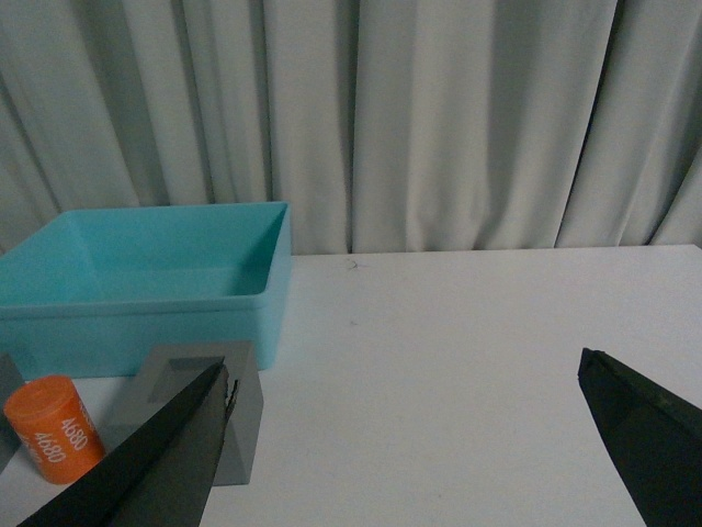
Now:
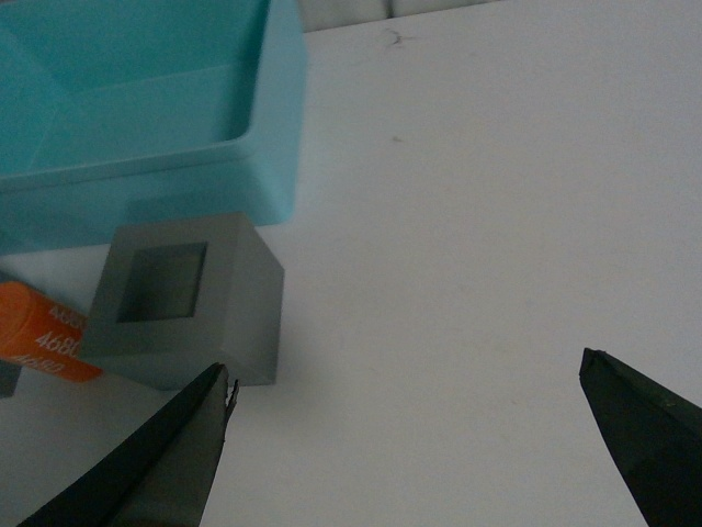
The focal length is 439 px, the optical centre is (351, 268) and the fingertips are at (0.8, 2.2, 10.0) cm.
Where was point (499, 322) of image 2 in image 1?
[426, 440]
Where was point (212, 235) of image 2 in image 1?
[228, 352]
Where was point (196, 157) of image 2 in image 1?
[224, 304]
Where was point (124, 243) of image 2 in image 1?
[160, 353]
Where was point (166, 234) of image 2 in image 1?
[193, 350]
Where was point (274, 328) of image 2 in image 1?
[254, 439]
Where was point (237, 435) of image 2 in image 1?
[211, 519]
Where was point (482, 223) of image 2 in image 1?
[412, 376]
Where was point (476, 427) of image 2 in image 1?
[410, 513]
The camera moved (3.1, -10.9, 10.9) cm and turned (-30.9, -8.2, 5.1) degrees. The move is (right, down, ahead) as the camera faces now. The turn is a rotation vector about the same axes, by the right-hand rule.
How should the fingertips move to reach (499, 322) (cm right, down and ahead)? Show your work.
Same point in image 1: (426, 440)
Lens distortion: small
With the camera's turn undone = (426, 440) rotated by (30.9, 8.2, -5.1) degrees = (493, 186)
Disparity in y = 186 - 322 = -136 px
Pixels from centre = 186 - 268 = -82 px
Depth = (focal length · move down - pixels from centre · move ahead) / disparity = (439 · (-10.9) - (-82) · 10.9) / (-136) = (-4785.1 - (-893.8)) / (-136) = -3891.3 / (-136) = 28.6 cm
Right of the camera = (x - centre x) · depth / focal length = (499 - 351) · 28.6 / 439 = 9.6 cm
Down from the camera = (y - centre y) · depth / focal length = (322 - 268) · 28.6 / 439 = 3.5 cm
From the fingertips = (right, down, depth) - fingertips = (9.6, 3.5, 28.6) - (0.8, 2.2, 10.0) = (8.8, 1.3, 18.6) cm
Between the fingers? no
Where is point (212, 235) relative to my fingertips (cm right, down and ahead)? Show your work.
Same point in image 1: (228, 352)
Lens distortion: small
With the camera's turn undone = (228, 352) rotated by (30.9, 8.2, -5.1) degrees = (289, 117)
Disparity in y = 117 - 235 = -118 px
Pixels from centre = 117 - 268 = -151 px
Depth = (focal length · move down - pixels from centre · move ahead) / disparity = (439 · (-10.9) - (-151) · 10.9) / (-118) = (-4785.1 - (-1645.9)) / (-118) = -3139.2 / (-118) = 26.6 cm
Right of the camera = (x - centre x) · depth / focal length = (212 - 351) · 26.6 / 439 = -8.4 cm
Down from the camera = (y - centre y) · depth / focal length = (235 - 268) · 26.6 / 439 = -2.0 cm
From the fingertips = (right, down, depth) - fingertips = (-8.4, -2.0, 26.6) - (0.8, 2.2, 10.0) = (-9.2, -4.2, 16.6) cm
Between the fingers? no
